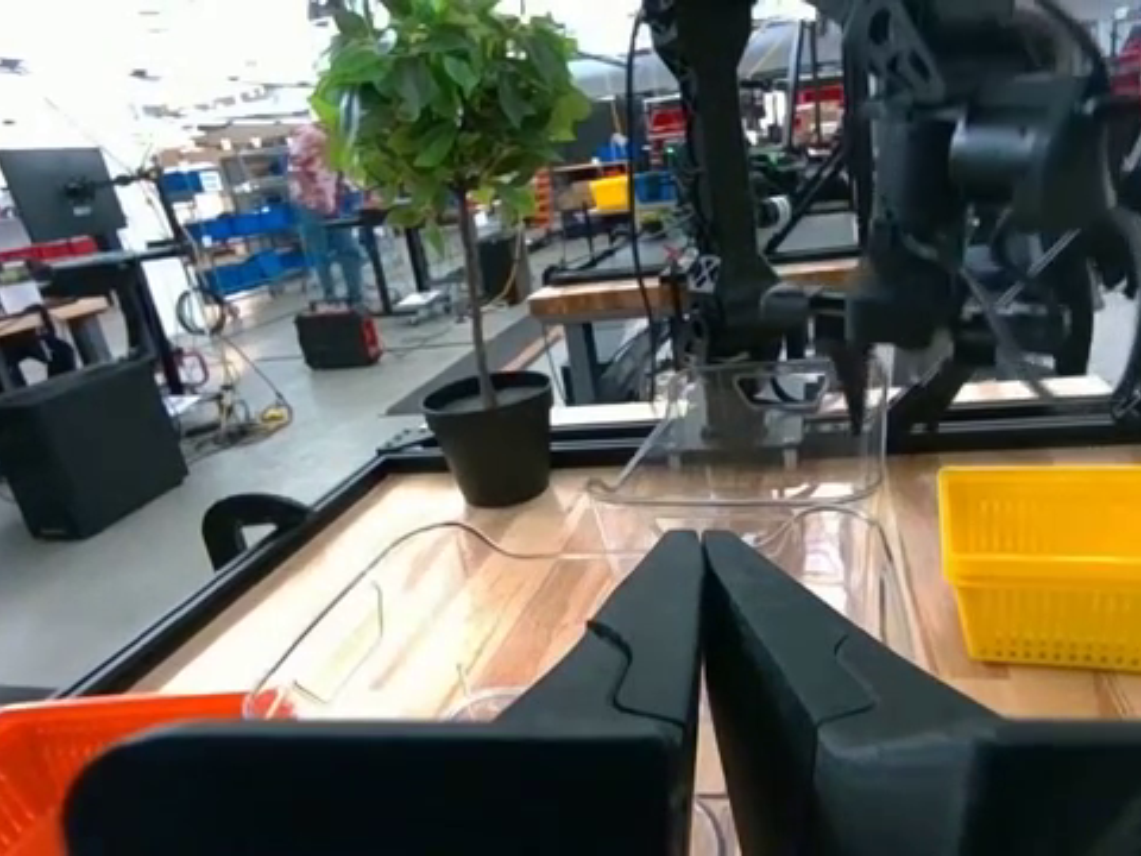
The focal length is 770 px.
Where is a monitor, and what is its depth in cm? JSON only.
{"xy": [55, 177], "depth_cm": 391.0}
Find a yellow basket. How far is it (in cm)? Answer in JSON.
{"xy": [1123, 567], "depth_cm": 37.0}
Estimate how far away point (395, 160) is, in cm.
59.0
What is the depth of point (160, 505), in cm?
353.7
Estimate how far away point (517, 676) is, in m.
0.48
